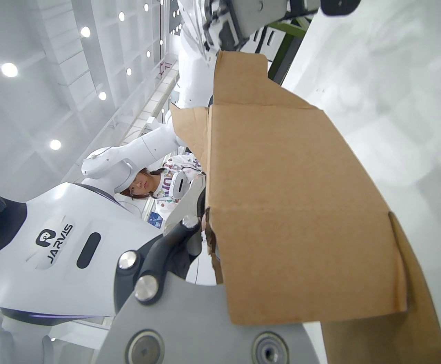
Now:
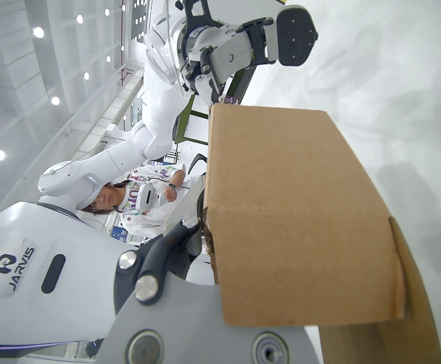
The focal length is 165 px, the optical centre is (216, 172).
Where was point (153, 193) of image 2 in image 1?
[185, 182]
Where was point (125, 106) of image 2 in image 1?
[163, 99]
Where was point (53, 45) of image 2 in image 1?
[99, 43]
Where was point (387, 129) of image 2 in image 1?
out of view
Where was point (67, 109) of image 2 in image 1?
[113, 104]
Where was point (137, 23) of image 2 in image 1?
[175, 16]
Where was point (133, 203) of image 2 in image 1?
[167, 190]
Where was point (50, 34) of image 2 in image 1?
[95, 33]
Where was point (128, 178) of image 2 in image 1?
[163, 166]
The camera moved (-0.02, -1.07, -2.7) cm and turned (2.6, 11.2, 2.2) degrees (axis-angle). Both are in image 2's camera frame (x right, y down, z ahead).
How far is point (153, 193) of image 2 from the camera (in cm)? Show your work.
Same point in image 1: (185, 182)
Lens distortion: small
With the camera's turn undone = (185, 182) rotated by (-2.6, -11.2, -2.2) degrees = (150, 192)
Parallax in x = 150 − 153 = -3 px, too small to triangulate
Depth by eye ≈ 90.6 cm
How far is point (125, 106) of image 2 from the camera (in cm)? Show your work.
Same point in image 1: (163, 99)
Lens distortion: small
With the camera's turn undone = (163, 99) rotated by (-2.6, -11.2, -2.2) degrees = (123, 105)
Parallax in x = 123 − 125 = -2 px, too small to triangulate
Depth by eye ≈ 572.4 cm
